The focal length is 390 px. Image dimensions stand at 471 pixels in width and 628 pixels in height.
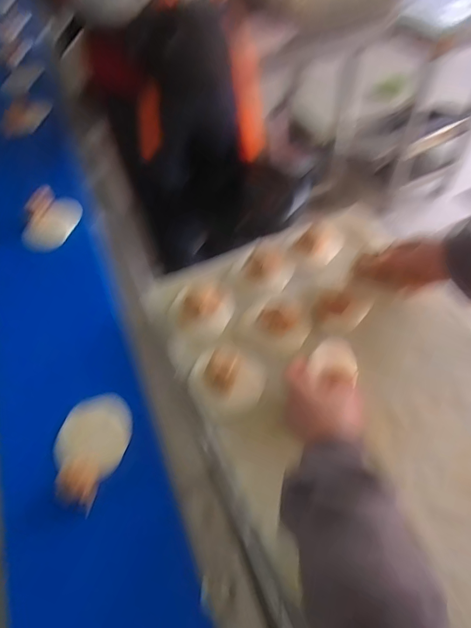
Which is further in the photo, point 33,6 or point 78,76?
point 33,6

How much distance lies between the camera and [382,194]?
6.100 feet

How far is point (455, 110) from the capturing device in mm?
2152

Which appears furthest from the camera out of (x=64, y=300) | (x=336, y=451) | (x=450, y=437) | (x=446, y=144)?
(x=446, y=144)

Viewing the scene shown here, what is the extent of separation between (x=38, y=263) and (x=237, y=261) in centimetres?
37.4

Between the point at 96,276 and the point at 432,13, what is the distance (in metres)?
1.50

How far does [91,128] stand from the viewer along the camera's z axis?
1.04 metres

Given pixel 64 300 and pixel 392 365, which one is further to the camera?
pixel 64 300

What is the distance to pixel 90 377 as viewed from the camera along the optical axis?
0.71m

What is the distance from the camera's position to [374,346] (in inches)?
20.74

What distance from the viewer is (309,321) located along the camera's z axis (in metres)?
0.55

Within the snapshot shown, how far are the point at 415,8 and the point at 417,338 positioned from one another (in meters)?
1.44

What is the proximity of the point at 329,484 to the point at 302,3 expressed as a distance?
143.2 centimetres

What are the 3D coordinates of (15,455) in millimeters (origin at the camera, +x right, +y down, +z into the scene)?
(-318, 206, 556)

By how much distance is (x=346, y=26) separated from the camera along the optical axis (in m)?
1.29

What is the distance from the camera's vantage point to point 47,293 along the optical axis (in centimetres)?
70.9

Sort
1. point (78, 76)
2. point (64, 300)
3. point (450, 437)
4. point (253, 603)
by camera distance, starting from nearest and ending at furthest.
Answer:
point (253, 603)
point (450, 437)
point (64, 300)
point (78, 76)

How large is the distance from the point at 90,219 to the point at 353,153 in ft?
4.25

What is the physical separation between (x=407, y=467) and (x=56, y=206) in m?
0.72

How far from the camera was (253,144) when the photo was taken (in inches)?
49.19

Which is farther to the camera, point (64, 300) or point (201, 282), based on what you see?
point (64, 300)

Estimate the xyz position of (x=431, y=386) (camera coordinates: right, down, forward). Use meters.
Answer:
(0.253, 0.095, 0.497)

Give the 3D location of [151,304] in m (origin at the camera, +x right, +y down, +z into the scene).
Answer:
(-0.126, -0.012, 0.590)
